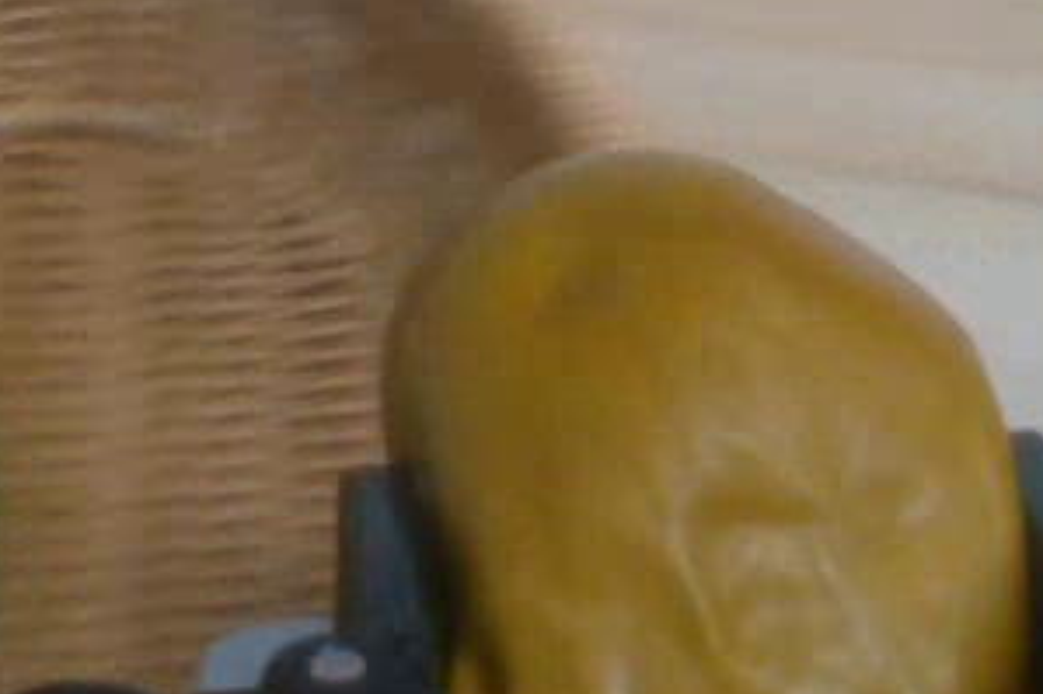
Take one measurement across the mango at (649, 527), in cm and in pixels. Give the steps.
Actual span ~ 4.4 cm
Opposite edges: (443, 540), (1021, 506)
Span in pixels = sqrt((1021 - 443)**2 + (540 - 506)**2) = 579 px
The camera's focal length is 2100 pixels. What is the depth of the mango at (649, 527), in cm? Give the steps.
Depth = focal length * actual span / span in pixels = 2100 * 4.4 / 579 = 16.0 cm
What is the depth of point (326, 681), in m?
0.131
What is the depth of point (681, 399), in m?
0.159
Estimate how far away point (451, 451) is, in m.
0.167
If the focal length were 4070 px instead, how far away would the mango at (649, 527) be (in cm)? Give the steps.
Depth = focal length * actual span / span in pixels = 4070 * 4.4 / 579 = 30.9 cm
